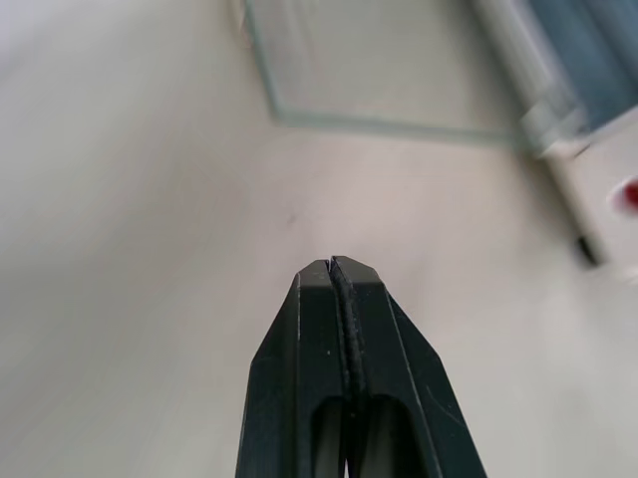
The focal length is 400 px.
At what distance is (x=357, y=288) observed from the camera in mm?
72

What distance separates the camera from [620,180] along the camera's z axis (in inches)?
7.05

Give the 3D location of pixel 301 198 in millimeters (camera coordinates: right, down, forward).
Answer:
(-5, -15, 153)

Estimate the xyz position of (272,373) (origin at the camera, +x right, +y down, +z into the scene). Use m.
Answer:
(-0.006, 0.021, 0.061)

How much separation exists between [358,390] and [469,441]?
1.7 centimetres

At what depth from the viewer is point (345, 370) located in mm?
61

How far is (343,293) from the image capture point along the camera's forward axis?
0.073 metres

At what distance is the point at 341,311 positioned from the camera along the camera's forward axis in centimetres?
7.1

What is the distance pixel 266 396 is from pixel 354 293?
0.024m

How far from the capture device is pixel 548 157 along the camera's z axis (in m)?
0.204

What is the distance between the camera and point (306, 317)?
6.8 cm

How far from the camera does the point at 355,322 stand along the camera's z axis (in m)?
0.066

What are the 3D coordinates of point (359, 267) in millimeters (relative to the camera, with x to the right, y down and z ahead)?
(10, 6, 84)

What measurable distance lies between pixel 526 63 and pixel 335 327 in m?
0.199

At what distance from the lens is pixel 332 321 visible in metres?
0.068

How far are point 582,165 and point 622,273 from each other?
0.182 feet
